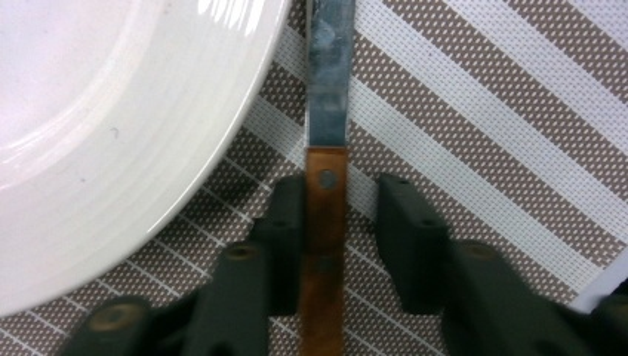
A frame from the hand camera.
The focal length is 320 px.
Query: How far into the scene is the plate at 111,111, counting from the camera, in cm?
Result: 9.0 cm.
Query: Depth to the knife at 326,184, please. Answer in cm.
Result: 9.1 cm.
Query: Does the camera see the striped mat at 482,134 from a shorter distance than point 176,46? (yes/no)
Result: No.
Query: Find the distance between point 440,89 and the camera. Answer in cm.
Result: 10.6 cm.
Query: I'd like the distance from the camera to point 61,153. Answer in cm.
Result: 9.1 cm.
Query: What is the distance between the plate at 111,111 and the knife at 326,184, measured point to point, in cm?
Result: 6.4 cm.
